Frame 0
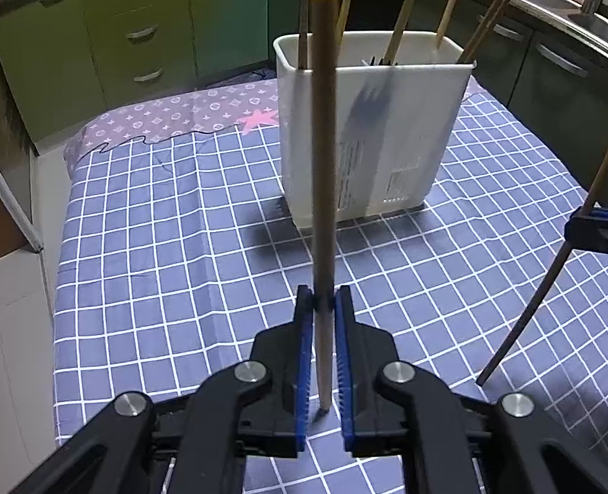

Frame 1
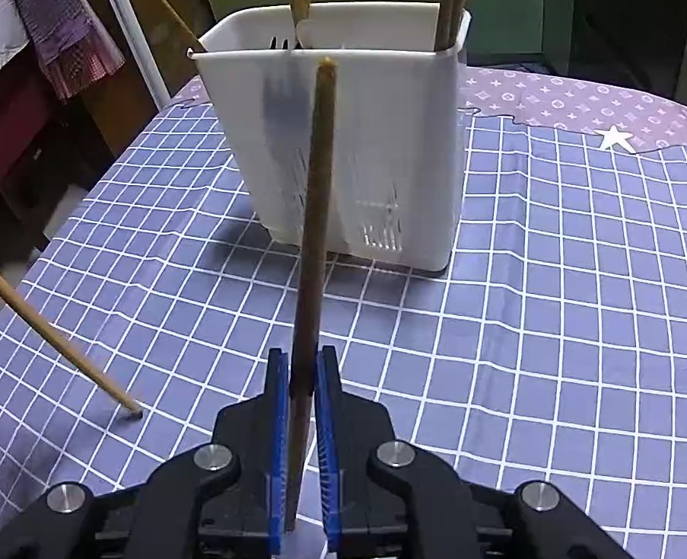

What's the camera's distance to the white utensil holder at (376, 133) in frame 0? 26.4 cm.
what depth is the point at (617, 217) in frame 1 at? 30.4 cm.
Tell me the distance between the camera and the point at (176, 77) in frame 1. 129.3 cm.
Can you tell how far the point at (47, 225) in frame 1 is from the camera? 153.8 cm.
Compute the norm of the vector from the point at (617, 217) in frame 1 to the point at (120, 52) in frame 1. 129.9 cm.
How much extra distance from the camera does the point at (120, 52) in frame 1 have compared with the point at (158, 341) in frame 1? 80.8 cm.
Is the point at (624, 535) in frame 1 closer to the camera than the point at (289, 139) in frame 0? Yes.
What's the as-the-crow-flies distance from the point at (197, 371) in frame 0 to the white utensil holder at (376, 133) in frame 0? 21.5 cm.
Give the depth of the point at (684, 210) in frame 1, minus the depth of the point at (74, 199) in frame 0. -5.7 cm.
